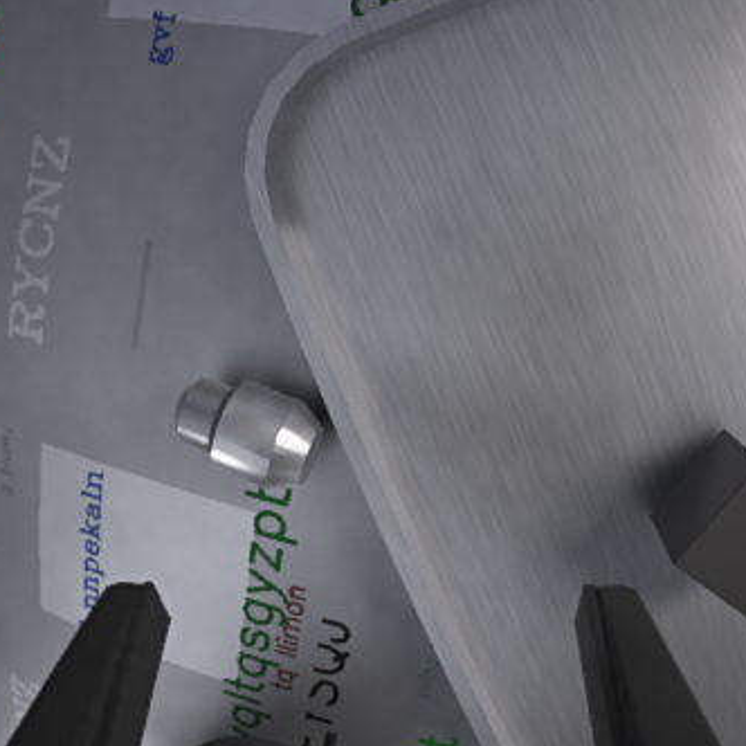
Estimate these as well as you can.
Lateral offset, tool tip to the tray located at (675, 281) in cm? right 7.1
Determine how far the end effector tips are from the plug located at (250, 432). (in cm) 6.7
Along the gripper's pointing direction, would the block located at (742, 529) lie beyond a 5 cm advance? No.
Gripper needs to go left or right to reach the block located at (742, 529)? right
